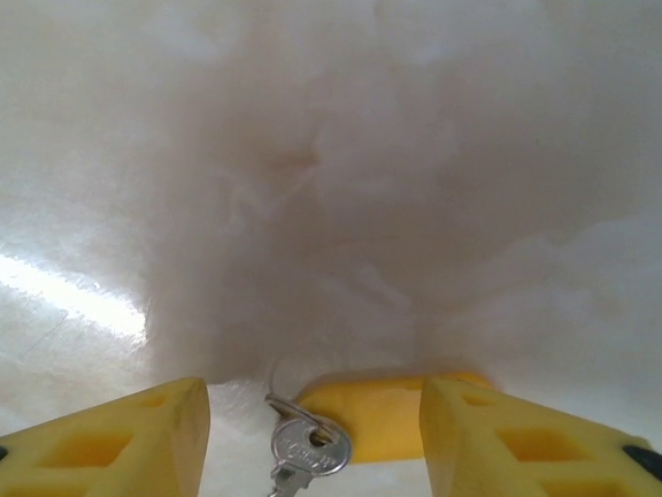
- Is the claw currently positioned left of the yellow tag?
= yes
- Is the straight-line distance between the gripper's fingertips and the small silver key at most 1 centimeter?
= no
